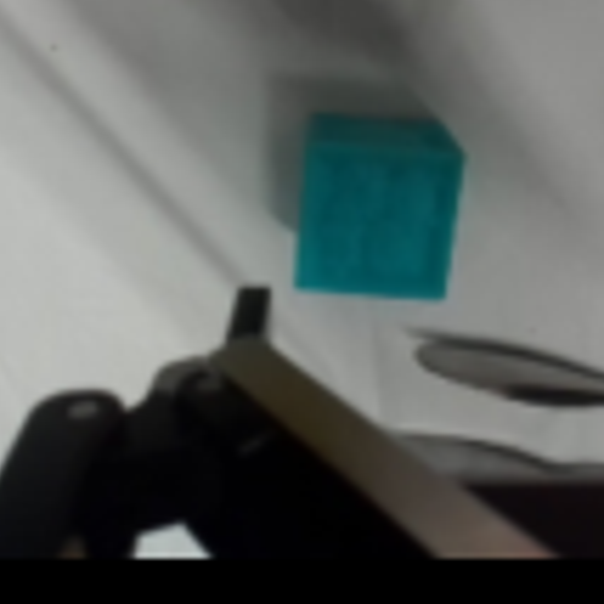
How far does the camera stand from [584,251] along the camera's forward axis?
29.0 centimetres

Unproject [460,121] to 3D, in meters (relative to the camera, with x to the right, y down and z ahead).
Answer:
(0.064, -0.074, 0.269)

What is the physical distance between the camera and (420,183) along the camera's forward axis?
232mm

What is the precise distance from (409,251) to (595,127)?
9.9cm

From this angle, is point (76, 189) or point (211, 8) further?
point (76, 189)

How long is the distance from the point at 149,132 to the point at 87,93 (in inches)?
1.15

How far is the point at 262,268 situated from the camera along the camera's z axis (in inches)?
11.84

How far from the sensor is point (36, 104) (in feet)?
0.900

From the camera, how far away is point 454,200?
0.770 feet

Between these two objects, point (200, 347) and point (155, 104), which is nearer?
point (155, 104)

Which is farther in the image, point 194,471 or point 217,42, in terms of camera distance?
point 217,42

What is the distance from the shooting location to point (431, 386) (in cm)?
32.1

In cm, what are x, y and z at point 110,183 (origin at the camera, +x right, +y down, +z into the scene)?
(-8.1, -5.1, 28.7)

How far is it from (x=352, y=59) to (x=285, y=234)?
0.260 feet

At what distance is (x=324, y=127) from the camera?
249 mm

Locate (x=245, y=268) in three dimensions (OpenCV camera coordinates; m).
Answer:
(-0.025, -0.015, 0.301)

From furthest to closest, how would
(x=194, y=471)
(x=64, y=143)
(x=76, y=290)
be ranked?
(x=76, y=290)
(x=64, y=143)
(x=194, y=471)

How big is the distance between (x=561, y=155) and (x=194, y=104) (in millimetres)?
152

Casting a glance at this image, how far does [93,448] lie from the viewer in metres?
0.097

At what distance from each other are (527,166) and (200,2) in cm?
14.8

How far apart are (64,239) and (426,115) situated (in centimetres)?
16.4

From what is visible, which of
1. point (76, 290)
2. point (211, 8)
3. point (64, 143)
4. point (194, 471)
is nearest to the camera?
point (194, 471)

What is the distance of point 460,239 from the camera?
0.954 feet
